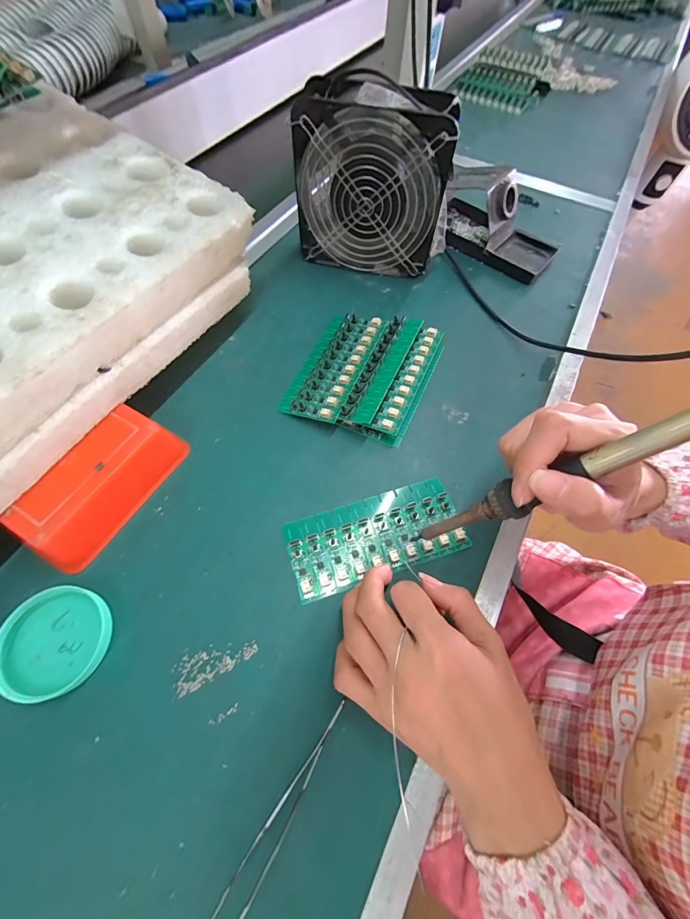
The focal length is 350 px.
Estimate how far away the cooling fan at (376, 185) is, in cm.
37.6
